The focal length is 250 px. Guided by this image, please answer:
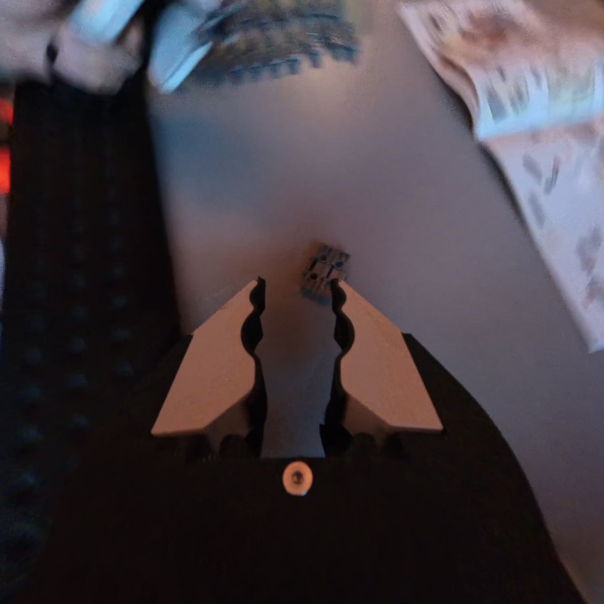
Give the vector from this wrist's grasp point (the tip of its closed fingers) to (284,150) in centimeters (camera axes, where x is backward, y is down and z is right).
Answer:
(-6.4, -11.7, -1.4)

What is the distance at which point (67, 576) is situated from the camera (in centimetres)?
4.1

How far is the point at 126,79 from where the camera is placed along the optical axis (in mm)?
198

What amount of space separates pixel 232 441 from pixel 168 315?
126 mm

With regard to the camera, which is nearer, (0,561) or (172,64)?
(0,561)

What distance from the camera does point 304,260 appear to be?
0.187 metres

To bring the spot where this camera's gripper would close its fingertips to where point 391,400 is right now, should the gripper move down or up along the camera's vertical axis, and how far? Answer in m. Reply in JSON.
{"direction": "down", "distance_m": 0.040}

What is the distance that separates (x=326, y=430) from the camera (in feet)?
0.505

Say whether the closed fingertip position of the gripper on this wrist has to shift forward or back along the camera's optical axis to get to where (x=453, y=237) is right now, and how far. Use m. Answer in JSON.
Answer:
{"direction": "forward", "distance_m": 0.041}

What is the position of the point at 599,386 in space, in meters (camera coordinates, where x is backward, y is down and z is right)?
(-0.164, 0.054, 0.192)

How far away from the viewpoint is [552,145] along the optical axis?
0.210m

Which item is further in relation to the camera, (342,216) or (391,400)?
(342,216)

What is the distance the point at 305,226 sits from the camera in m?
0.196

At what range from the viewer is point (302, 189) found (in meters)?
0.206

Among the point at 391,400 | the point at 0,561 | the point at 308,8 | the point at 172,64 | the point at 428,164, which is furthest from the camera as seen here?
the point at 308,8

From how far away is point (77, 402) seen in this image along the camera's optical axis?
13.5 cm

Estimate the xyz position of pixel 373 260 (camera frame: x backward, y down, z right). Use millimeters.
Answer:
(-188, -31, 53)

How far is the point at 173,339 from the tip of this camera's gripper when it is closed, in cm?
8.7

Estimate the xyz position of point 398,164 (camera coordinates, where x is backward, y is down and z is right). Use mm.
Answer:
(-214, -115, 81)

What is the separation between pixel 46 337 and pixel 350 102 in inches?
11.59

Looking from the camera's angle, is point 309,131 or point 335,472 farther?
point 309,131

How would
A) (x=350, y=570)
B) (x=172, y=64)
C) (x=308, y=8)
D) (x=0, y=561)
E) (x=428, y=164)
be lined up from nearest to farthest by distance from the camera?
1. (x=350, y=570)
2. (x=0, y=561)
3. (x=172, y=64)
4. (x=428, y=164)
5. (x=308, y=8)

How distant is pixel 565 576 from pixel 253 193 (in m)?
0.226

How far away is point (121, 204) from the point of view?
0.579 ft

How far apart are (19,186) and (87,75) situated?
91 mm

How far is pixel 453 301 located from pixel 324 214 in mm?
114

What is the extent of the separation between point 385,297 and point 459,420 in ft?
0.398
